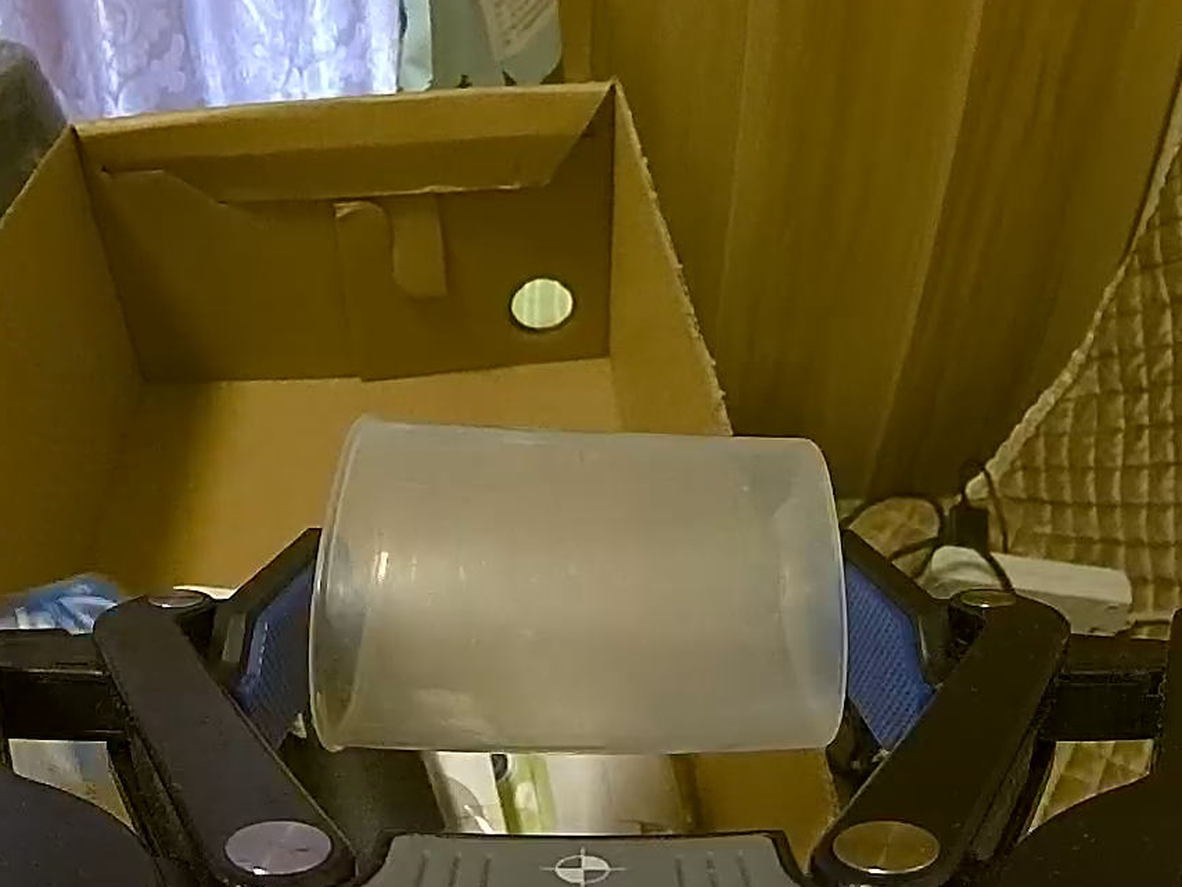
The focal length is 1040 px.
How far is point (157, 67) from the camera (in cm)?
145.8
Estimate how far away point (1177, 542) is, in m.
0.620
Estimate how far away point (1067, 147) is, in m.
0.745
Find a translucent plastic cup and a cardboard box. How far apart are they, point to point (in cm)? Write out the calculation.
Translucent plastic cup: at (510, 589), depth ≈ 11.7 cm
Cardboard box: at (148, 370), depth ≈ 42.0 cm
Difference in the image plane ≈ 17.7 cm
Depth difference = 42.0 - 11.7 = 30.3 cm
Distance = √(difference in the image plane² + depth difference²) = √(17.7² + 30.3²) = 35.1 cm
